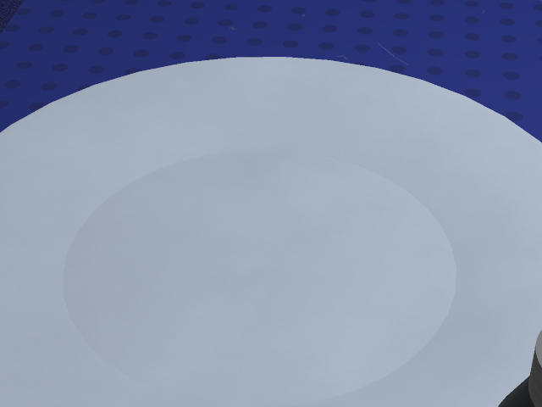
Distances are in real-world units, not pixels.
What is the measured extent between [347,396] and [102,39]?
287 millimetres

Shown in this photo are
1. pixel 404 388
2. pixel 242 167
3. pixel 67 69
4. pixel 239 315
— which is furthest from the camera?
pixel 67 69

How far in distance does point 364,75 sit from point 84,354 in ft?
0.669

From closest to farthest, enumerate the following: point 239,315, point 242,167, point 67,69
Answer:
point 239,315 < point 242,167 < point 67,69

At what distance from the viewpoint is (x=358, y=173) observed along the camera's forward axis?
0.480 metres

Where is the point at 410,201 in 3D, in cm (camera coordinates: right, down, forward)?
(5.9, -0.1, 46.3)

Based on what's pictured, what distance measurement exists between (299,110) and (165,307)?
13.7 centimetres

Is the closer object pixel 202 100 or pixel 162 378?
pixel 162 378

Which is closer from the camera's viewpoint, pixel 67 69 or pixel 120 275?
pixel 120 275

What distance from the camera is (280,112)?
50.8cm

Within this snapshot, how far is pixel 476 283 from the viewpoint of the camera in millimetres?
418

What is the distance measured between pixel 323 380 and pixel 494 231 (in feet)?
0.342

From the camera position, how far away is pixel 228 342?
39.7 cm

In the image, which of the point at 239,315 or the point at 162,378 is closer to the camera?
the point at 162,378

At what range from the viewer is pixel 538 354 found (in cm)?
25.8

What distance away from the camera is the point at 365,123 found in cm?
49.9

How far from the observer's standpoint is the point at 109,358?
1.284 feet

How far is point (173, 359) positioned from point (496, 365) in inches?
4.48

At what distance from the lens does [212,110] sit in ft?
1.668

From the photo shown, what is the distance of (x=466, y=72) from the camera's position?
1.823ft

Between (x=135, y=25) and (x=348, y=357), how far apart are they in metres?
0.278

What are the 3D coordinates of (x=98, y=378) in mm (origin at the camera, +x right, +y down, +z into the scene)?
(-60, 61, 380)

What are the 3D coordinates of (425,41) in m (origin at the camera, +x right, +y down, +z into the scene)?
(0.082, -0.087, 0.582)
